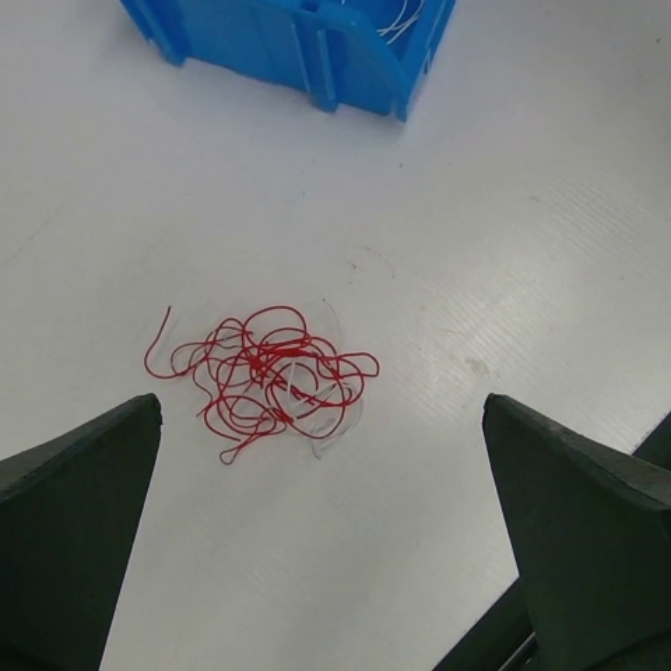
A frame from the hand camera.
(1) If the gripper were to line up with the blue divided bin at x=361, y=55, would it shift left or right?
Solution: The answer is right.
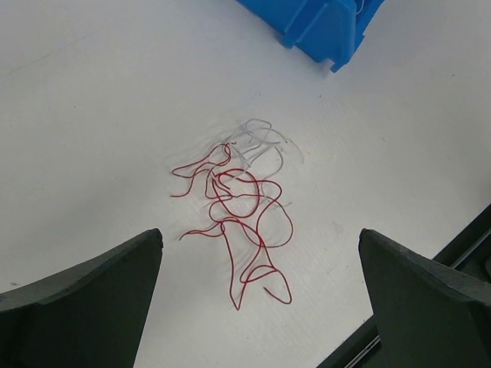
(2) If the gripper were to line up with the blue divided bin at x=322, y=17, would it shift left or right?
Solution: The answer is right.
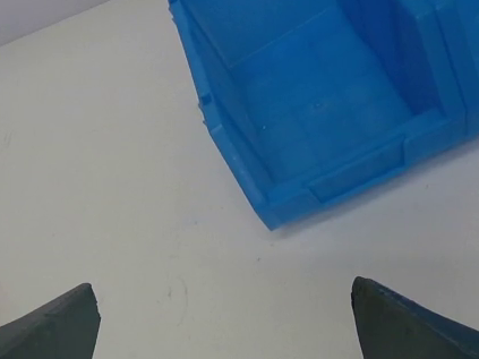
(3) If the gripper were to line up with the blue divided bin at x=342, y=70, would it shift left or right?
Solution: The answer is right.
